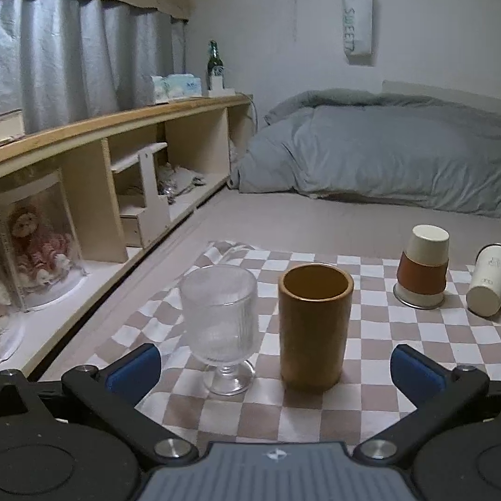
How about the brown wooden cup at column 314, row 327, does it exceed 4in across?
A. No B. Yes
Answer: A. No
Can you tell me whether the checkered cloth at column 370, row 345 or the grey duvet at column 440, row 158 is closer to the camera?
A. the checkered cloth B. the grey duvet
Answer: A. the checkered cloth
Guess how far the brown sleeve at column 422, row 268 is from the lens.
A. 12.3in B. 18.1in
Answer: B. 18.1in
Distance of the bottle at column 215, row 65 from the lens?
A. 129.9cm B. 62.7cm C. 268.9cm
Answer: A. 129.9cm
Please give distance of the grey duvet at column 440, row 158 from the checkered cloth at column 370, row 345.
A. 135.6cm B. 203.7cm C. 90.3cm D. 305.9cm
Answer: C. 90.3cm
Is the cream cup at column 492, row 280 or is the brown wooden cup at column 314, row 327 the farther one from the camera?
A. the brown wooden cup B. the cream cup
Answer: B. the cream cup
